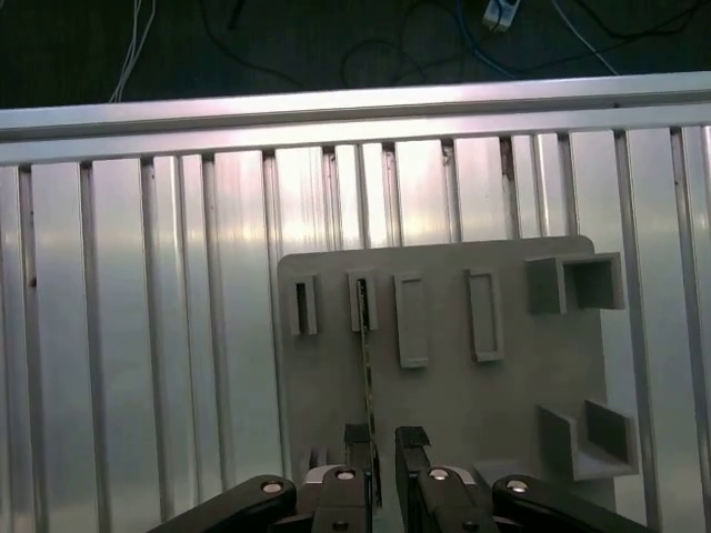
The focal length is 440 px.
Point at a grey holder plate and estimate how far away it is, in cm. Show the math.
Position in the image: (500, 412)
Opposite edges: (287, 389), (603, 369)
Apparent span = sqrt((603 - 287)**2 + (389 - 369)**2) = 317 px
Actual span ~ 20.4 cm
Depth = focal length * actual span / apparent span = 440 * 20.4 / 317 = 28.3 cm
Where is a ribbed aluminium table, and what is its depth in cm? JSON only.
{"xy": [134, 334], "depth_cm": 28.2}
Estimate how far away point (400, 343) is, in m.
0.269
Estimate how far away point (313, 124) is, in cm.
29.4
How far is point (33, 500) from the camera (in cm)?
27.6
